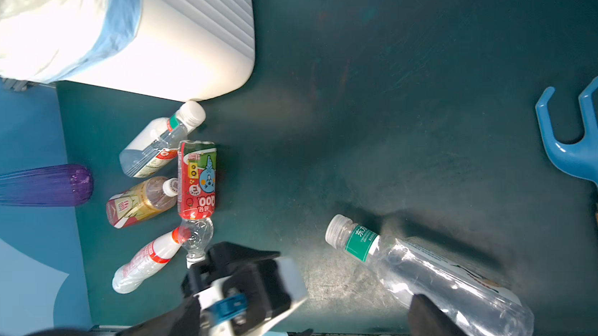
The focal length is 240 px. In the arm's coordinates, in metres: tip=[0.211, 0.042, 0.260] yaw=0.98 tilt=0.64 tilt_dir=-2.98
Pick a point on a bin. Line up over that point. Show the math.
Bin: pixel (193, 47)
Going straight down, the gripper lands at: (383, 210)
Offset right in the image ~ -0.204 m
Offset up in the image ~ 0.189 m
Image right, in the arm's axes = (cos(yaw), sin(yaw)) = (cos(0.98), sin(0.98)) = (0.557, 0.830)
Image up, in the arm's axes = (-sin(yaw), cos(yaw)) = (-0.830, 0.557)
Move = offset right * image right + offset up * image up = -0.204 * (0.557, 0.830) + 0.189 * (-0.830, 0.557) = (-0.270, -0.064) m
Target = tip + move = (0.211, 0.042) + (-0.270, -0.064) = (-0.059, -0.022) m
Length of the move = sqrt((-0.270)**2 + (-0.064)**2) = 0.277 m
Lined up to begin with (within 0.02 m)? 0.277 >= 0.02, so no
